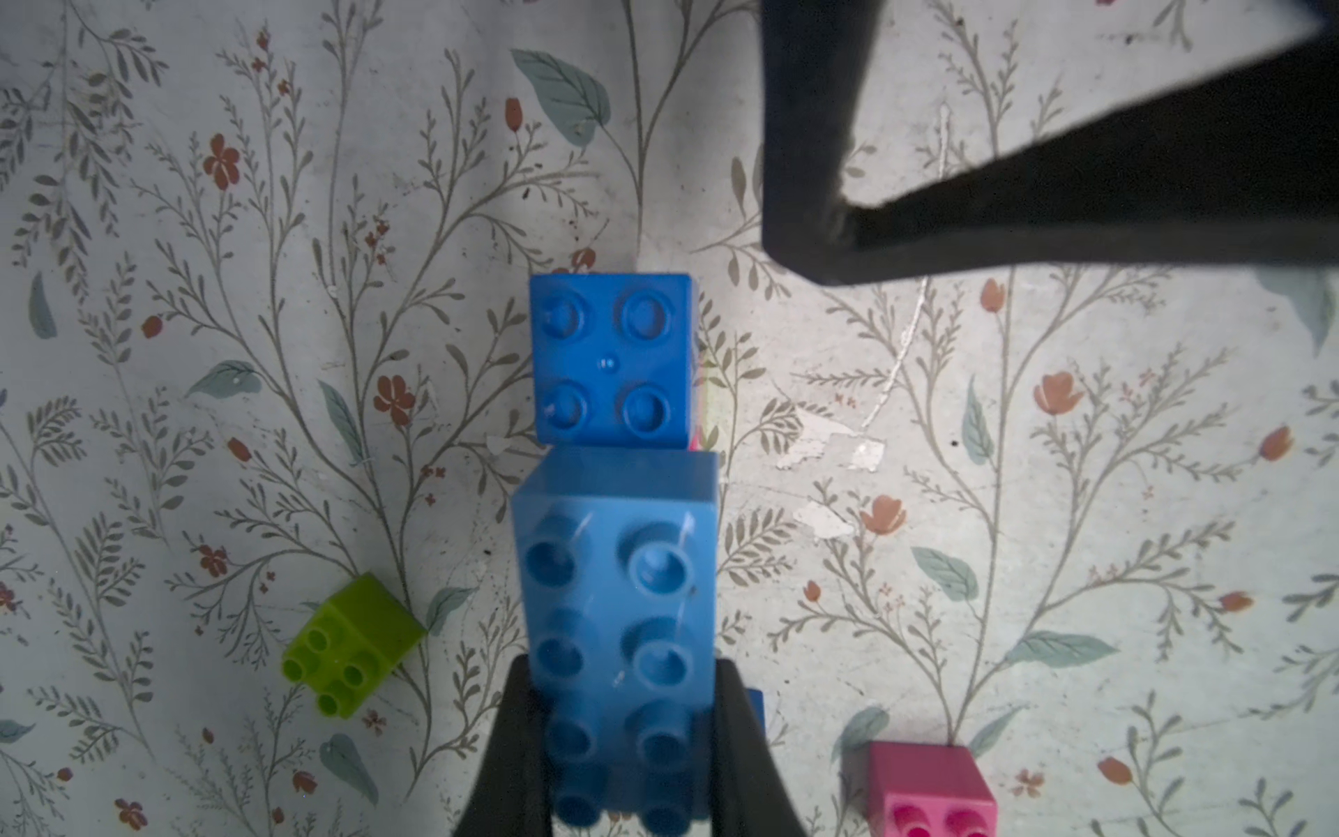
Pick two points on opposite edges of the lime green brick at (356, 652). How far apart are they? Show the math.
True span ~ 3.1 cm
Opposite edges: (314, 615), (384, 677)
Apparent span = sqrt((384 - 314)**2 + (677 - 615)**2) = 94 px
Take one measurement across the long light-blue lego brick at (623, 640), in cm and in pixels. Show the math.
True span ~ 2.9 cm
Opposite edges: (529, 639), (712, 642)
Apparent span = sqrt((712 - 529)**2 + (642 - 639)**2) = 183 px
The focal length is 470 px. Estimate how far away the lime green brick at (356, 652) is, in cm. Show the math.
Distance = focal length * true span / apparent span = 470 * 3.1 / 94 = 15.5 cm
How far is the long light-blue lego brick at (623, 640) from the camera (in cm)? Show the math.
Distance = focal length * true span / apparent span = 470 * 2.9 / 183 = 7.4 cm
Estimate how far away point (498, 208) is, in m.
0.146
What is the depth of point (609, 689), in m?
0.077
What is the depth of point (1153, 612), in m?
0.141
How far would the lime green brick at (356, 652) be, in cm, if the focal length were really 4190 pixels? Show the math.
Distance = focal length * true span / apparent span = 4190 * 3.1 / 94 = 138.2 cm
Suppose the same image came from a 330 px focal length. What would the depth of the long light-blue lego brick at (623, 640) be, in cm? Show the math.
Distance = focal length * true span / apparent span = 330 * 2.9 / 183 = 5.2 cm
